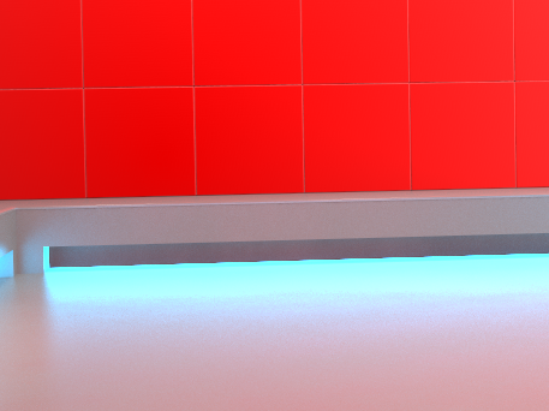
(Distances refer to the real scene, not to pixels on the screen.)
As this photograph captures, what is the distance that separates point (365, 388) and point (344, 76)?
10.2ft

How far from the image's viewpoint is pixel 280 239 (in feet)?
13.5

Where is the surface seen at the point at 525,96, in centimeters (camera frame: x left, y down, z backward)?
(-117, -51, -501)

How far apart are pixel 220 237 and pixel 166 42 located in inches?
46.0

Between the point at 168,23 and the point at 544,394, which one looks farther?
the point at 168,23

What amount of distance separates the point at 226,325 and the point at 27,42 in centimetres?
250

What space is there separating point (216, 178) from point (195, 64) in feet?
1.74

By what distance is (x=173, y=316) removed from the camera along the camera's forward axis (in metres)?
2.87

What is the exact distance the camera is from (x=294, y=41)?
16.0 ft

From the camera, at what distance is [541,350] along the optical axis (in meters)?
2.30

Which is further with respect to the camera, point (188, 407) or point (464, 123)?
point (464, 123)

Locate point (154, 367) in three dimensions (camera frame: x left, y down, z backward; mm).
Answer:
(247, 332, -2188)

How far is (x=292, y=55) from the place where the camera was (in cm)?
489

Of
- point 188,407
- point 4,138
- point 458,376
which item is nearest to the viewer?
point 188,407

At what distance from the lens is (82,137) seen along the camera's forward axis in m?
4.81

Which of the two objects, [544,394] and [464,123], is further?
[464,123]

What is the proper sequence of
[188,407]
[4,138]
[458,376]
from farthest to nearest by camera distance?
1. [4,138]
2. [458,376]
3. [188,407]

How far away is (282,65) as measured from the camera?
16.0 ft

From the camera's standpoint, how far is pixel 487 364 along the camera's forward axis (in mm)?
2158

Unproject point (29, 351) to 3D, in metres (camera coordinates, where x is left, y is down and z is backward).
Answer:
(0.55, 0.33, -2.39)

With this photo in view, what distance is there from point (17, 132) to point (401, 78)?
1.78 meters

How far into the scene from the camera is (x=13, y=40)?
4.75 metres

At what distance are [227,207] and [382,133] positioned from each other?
1.15m
